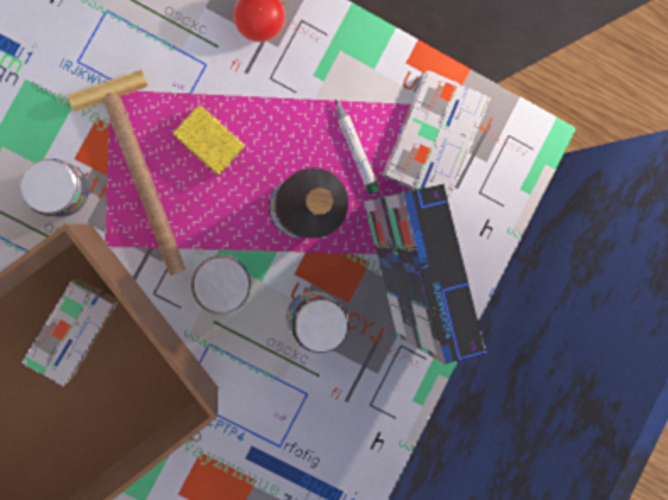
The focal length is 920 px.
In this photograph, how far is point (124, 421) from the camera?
1340 millimetres

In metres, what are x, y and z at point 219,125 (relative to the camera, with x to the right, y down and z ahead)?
(-0.165, -0.179, 1.318)

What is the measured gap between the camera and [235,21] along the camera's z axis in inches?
51.29

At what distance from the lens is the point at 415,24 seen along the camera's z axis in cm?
209.7

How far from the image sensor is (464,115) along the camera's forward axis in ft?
4.455

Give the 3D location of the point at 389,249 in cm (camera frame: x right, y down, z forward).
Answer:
(7.6, -0.2, 126.2)

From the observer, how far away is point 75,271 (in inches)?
52.24

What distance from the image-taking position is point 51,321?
1.251 m

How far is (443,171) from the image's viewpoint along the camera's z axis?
1.356 m

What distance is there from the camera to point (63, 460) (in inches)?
52.40

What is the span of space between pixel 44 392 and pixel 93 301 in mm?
173
